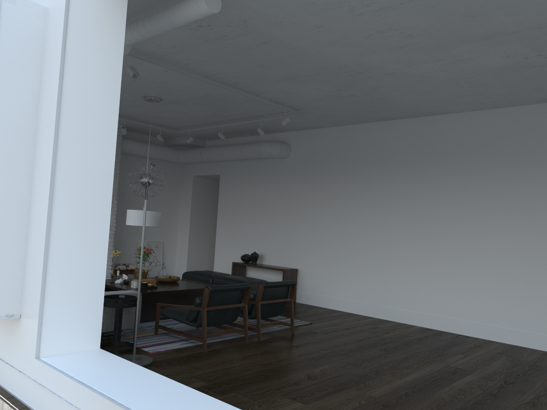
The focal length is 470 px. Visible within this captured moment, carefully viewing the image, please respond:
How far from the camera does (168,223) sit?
11.1 meters

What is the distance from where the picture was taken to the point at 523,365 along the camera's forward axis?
525 cm

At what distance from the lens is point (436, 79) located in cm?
560

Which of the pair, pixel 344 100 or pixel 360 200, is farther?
pixel 360 200

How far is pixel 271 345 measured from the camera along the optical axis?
5.44 meters

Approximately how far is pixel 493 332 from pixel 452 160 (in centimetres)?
249

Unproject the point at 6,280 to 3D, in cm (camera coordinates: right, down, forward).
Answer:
(-194, 55, 345)

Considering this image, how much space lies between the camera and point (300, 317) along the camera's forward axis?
7286 millimetres

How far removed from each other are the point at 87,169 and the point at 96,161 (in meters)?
0.07

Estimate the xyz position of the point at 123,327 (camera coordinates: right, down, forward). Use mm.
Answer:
(-1638, 1340, 5178)

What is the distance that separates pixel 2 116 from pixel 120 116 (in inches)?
216

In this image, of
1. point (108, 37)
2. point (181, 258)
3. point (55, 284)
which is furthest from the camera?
point (181, 258)

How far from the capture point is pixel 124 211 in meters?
10.2

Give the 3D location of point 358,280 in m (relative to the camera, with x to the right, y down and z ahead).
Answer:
(1.43, 1.26, 7.92)

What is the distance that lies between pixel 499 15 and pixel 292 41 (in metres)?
1.87

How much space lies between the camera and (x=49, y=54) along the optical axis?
355 cm

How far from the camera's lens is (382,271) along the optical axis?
25.1 feet

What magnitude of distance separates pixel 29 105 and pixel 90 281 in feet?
5.41

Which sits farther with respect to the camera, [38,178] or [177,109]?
[177,109]

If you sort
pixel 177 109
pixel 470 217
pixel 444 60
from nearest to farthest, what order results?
pixel 444 60 < pixel 470 217 < pixel 177 109

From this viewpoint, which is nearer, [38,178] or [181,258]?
[38,178]

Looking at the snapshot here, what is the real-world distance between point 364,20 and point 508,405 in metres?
3.50

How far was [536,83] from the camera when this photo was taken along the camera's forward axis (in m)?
5.53
